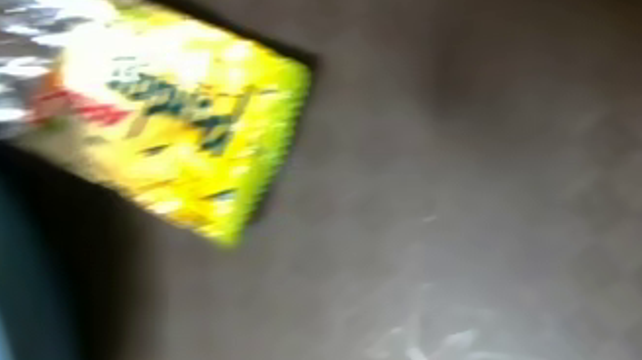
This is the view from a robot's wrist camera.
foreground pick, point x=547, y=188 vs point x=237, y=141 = point x=547, y=188
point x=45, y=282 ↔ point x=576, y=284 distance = 0.15 metres
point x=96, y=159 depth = 0.20 metres
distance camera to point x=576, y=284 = 0.17 metres
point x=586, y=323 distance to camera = 0.17 metres
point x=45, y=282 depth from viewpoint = 0.20 metres
